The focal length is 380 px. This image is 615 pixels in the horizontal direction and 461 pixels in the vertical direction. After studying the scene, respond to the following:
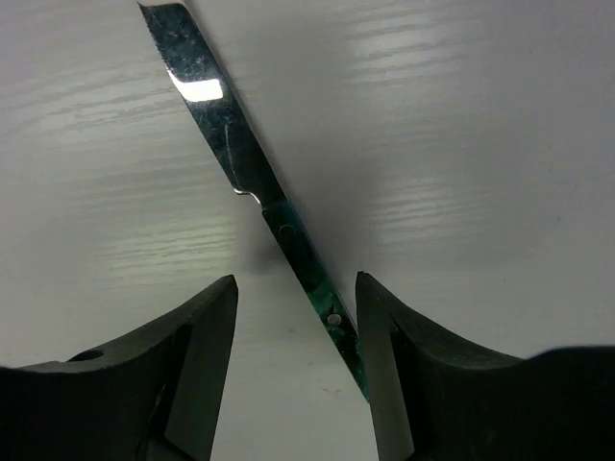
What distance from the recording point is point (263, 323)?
0.180 m

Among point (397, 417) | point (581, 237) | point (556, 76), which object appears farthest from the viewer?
point (581, 237)

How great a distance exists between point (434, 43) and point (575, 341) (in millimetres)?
156

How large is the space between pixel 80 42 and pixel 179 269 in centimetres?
9.5

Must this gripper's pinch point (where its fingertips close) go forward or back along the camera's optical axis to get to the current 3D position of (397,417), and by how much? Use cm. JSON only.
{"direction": "back", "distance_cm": 7.3}

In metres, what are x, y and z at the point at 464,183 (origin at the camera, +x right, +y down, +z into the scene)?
(0.064, -0.020, 0.155)

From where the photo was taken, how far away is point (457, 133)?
0.484 feet

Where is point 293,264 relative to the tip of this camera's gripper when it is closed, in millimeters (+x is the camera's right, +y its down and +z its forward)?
(-2, -6, 18)

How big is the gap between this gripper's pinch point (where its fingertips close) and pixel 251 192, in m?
0.041

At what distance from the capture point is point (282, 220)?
15.9 centimetres

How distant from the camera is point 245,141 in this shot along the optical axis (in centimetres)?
14.6

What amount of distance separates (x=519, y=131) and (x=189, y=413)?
15.0 cm

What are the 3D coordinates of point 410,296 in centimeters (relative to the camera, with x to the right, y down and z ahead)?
(4.7, 2.9, 17.5)

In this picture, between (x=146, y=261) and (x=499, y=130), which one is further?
(x=146, y=261)

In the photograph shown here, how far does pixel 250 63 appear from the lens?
138 millimetres

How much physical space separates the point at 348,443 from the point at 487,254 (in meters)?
0.130

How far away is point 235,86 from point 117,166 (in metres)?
0.058

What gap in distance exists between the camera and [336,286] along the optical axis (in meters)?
0.173

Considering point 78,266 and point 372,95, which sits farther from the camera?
point 78,266

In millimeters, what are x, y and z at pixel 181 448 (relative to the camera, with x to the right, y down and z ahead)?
(-28, 46, 81)

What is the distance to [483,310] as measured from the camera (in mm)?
178

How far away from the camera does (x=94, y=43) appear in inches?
5.32

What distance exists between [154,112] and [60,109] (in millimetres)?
36

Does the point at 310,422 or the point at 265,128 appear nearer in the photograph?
the point at 265,128

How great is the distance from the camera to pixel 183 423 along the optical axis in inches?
3.19

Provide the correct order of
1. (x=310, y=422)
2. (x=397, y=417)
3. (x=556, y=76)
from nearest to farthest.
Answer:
(x=397, y=417) → (x=556, y=76) → (x=310, y=422)

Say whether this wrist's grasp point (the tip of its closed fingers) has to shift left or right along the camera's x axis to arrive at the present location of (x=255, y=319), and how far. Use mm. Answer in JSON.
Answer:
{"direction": "left", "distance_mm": 20}
